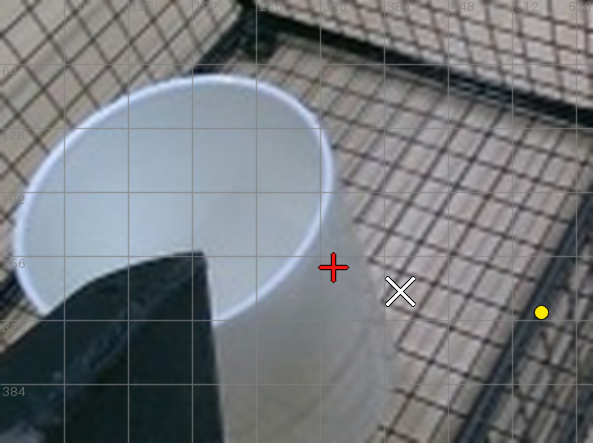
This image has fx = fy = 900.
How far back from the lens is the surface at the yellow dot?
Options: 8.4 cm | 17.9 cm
17.9 cm
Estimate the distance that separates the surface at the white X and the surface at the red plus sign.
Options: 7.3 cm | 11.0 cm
11.0 cm
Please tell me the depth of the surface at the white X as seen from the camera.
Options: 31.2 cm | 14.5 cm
31.2 cm
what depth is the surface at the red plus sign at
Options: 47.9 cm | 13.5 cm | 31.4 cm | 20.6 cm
20.6 cm
